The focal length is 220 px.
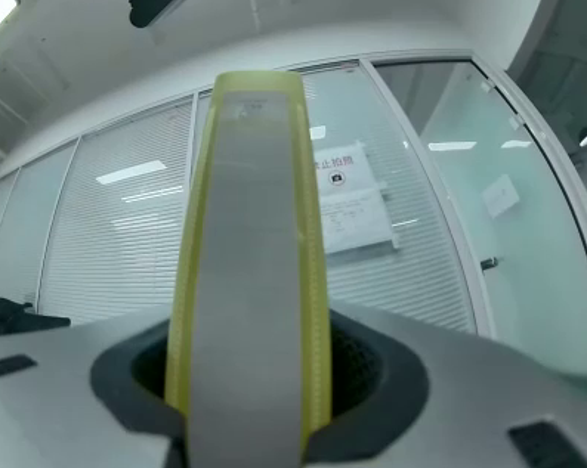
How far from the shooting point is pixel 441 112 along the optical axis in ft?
3.48

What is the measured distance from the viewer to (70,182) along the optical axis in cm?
107.3

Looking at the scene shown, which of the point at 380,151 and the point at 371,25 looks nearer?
the point at 380,151

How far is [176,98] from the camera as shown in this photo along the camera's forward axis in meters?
1.15

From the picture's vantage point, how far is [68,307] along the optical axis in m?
0.84

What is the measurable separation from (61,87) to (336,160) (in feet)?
10.43

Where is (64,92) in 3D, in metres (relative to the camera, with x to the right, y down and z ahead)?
(-2.686, -1.554, 1.432)

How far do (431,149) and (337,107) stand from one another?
52.4 cm

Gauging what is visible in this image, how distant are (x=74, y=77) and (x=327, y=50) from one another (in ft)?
9.03

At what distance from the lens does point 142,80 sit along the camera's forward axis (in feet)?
4.26

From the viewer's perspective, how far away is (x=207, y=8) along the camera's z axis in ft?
3.80

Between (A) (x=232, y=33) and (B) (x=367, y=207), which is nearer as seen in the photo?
(B) (x=367, y=207)

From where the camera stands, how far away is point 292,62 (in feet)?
3.85

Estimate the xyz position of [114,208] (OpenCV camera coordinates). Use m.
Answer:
(-0.968, -0.099, 0.979)

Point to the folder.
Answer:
(247,300)

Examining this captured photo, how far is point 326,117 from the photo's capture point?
1.04m

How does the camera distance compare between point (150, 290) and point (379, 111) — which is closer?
point (150, 290)

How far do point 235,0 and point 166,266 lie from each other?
2.06m
